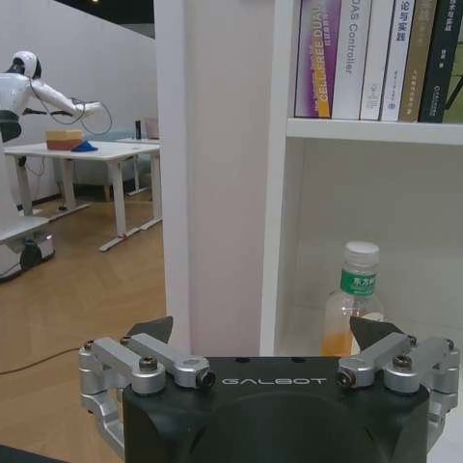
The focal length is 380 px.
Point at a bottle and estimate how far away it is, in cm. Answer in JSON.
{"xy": [355, 299], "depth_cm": 45.1}
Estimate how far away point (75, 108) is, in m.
2.606
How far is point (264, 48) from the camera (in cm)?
60.7
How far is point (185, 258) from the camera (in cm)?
74.1
